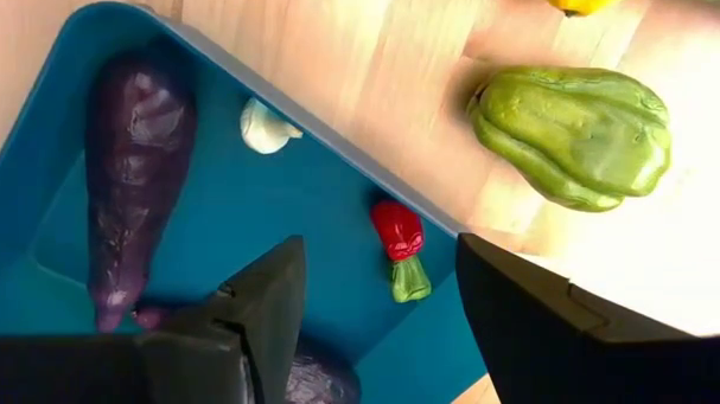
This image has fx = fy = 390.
1. Would denying that the purple eggplant is to the right of the small red pepper at pixel (400, 244) be a mistake?
A) no
B) yes
A) no
2. Camera's view: is leftward or rightward the way to push the white garlic so it ends up touching the small red pepper at pixel (400, 244)?
A) rightward
B) leftward
A) rightward
3. As the camera sees it, on which side, right or left, is the purple eggplant free to be touched without a sideways swipe also catching the white garlic?
A) right
B) left
B) left
